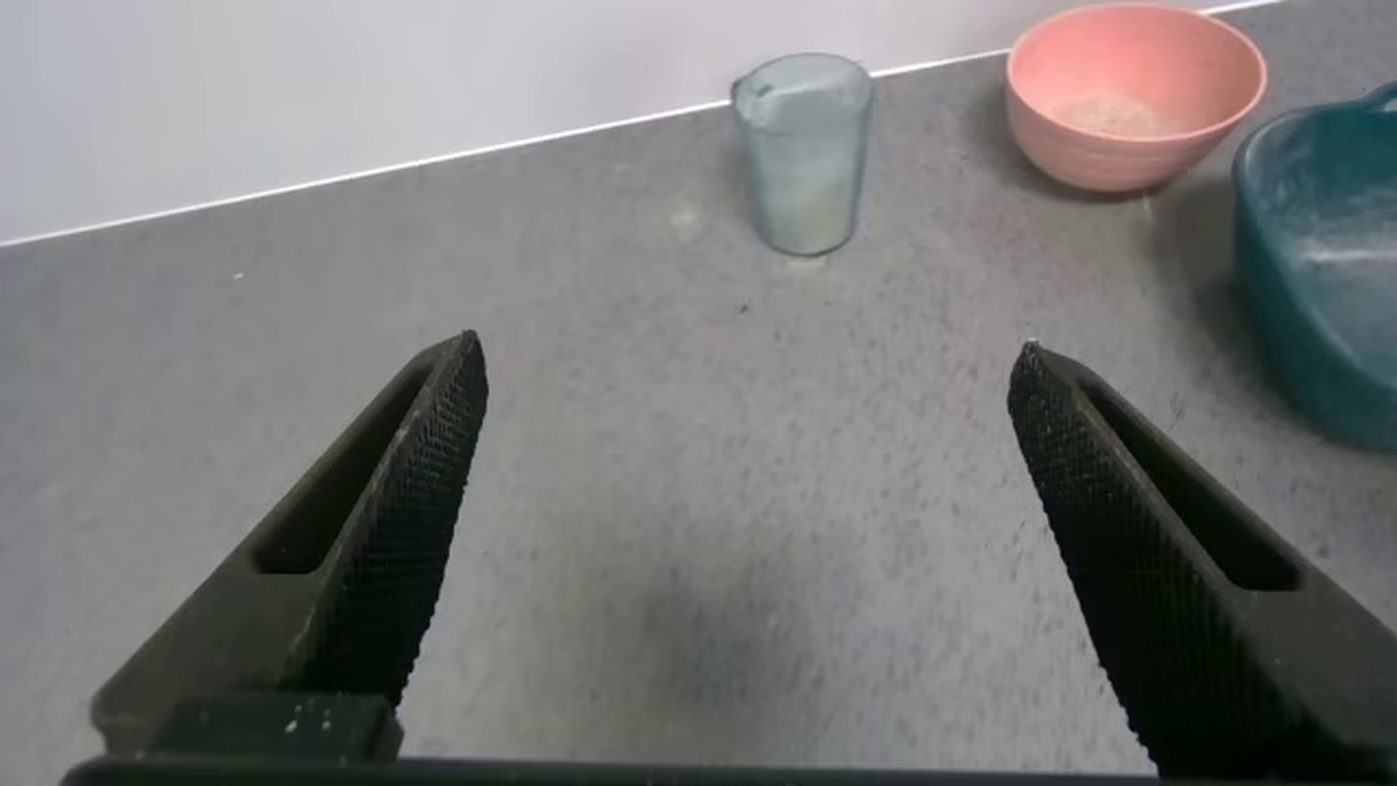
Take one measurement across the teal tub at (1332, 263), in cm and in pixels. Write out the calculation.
Real size: about 17.6 cm
Edges: (1314, 105), (1314, 424)
Size in pixels = 424 - 105 = 319 px
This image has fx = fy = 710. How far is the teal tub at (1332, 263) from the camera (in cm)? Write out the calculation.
Depth = focal length * real size / size in pixels = 710 * 17.6 / 319 = 39.2 cm
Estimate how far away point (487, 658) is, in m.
0.38
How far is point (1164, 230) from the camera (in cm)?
45.6
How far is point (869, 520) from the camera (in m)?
0.38
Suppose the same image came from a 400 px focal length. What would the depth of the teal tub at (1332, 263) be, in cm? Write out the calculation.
Depth = focal length * real size / size in pixels = 400 * 17.6 / 319 = 22.1 cm
